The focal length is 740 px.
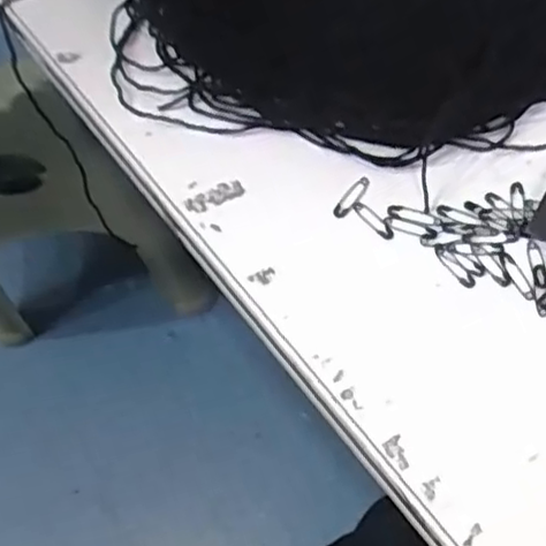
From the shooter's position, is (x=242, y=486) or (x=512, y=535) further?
(x=242, y=486)

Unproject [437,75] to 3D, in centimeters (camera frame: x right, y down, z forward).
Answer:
(5.7, -6.8, 26.1)

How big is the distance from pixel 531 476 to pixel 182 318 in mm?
904

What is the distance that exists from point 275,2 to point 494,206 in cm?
11.2

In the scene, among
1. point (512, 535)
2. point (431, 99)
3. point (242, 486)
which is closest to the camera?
point (512, 535)

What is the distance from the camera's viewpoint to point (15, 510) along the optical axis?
107.8 centimetres

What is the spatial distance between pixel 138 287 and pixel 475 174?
2.997ft

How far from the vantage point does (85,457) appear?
1.077m

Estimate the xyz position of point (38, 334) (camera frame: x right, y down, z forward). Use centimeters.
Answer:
(-31.5, 9.0, 110.0)

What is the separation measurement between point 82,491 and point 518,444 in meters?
0.904

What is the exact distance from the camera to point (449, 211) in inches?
9.91

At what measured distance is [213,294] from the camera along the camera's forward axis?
1044 millimetres

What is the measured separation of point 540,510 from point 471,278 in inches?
3.09

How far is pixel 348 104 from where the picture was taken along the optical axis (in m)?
0.269

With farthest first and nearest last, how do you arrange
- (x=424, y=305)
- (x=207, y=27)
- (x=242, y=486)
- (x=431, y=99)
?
(x=242, y=486) > (x=207, y=27) > (x=431, y=99) > (x=424, y=305)

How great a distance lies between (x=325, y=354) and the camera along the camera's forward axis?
0.230 metres

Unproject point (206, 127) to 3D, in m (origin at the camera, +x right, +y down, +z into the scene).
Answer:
(-0.022, -0.051, 0.285)

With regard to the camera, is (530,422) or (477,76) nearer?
(530,422)

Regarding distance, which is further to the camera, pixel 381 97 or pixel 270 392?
pixel 270 392

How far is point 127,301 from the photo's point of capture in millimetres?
1117

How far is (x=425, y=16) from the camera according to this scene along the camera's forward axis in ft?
0.879

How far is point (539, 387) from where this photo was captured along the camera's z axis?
212 mm

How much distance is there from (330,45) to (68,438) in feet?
3.069
